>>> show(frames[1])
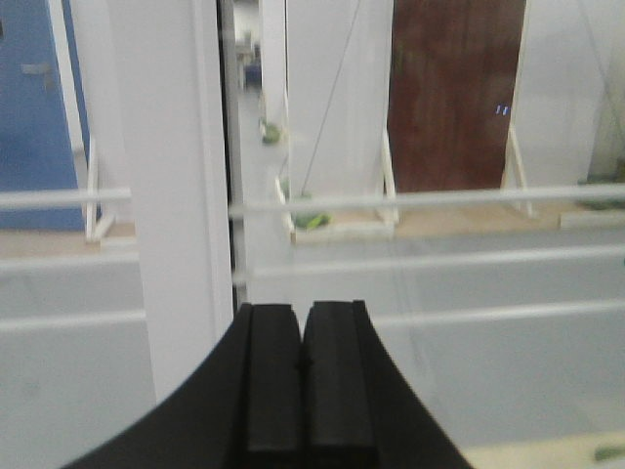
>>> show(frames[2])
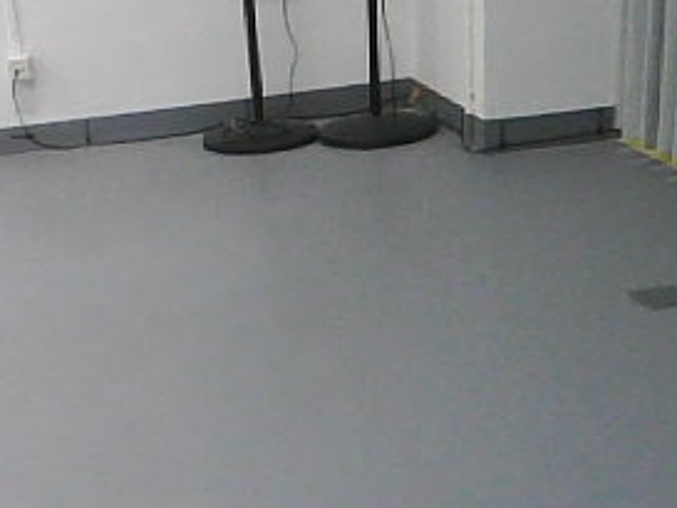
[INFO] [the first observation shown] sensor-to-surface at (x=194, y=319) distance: 44 centimeters
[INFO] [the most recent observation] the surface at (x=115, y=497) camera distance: 193 centimeters
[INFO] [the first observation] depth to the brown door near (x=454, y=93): 48 centimeters
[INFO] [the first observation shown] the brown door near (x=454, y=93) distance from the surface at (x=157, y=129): 29 centimeters
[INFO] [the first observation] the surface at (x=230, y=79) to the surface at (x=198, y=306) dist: 22 centimeters
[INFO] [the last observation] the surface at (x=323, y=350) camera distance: 246 centimeters
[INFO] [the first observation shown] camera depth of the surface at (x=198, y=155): 41 centimeters
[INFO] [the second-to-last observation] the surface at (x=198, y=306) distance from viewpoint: 44 centimeters
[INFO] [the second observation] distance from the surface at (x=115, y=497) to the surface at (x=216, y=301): 87 centimeters
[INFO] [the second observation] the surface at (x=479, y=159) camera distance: 371 centimeters
